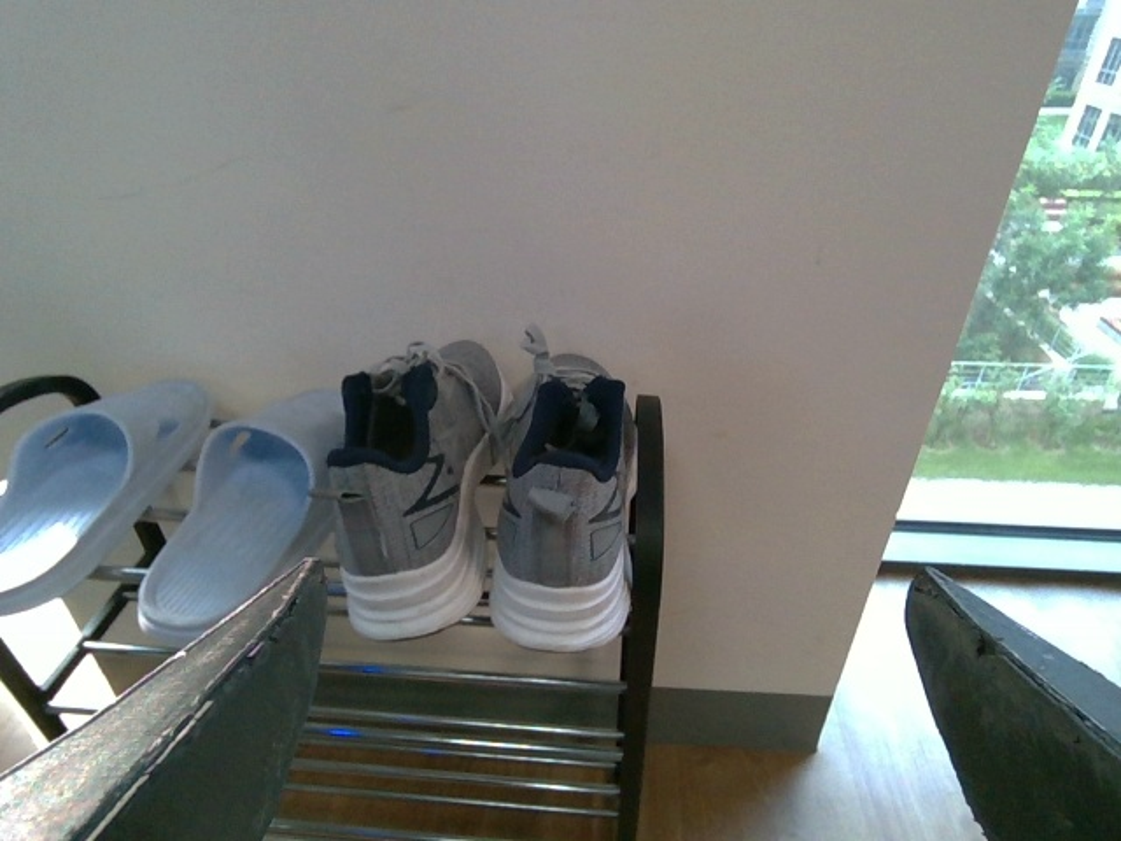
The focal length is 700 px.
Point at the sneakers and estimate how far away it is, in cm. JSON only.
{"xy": [412, 493], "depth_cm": 39.3}
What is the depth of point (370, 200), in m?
0.510
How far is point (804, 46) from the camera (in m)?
0.446
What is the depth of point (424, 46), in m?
0.457
